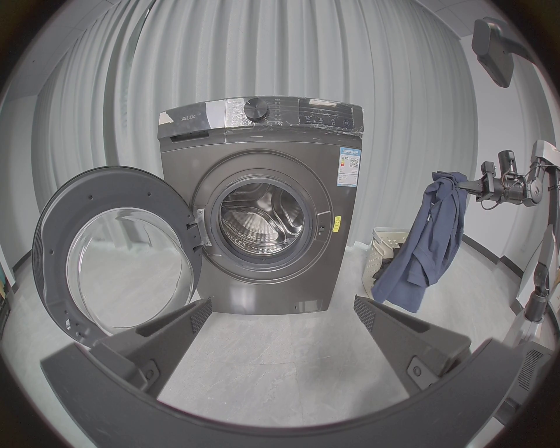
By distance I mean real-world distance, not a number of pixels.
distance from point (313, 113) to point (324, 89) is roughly 750 mm
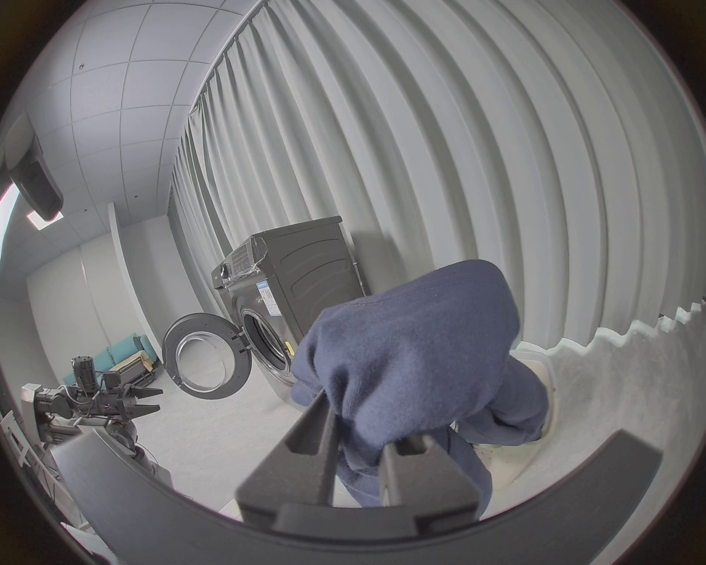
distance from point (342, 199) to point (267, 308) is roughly 637 mm
